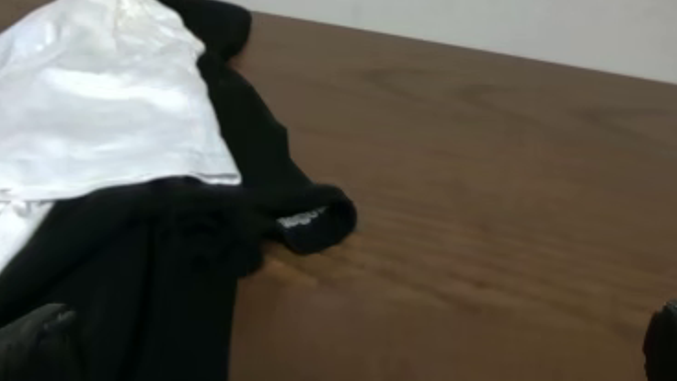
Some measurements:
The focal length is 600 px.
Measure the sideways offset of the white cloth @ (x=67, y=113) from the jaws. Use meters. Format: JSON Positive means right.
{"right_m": -0.188}

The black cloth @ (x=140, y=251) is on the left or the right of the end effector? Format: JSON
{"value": "left"}

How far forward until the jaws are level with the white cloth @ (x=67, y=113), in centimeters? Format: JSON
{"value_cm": 26.3}

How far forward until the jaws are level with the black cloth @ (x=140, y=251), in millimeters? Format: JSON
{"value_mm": 164}

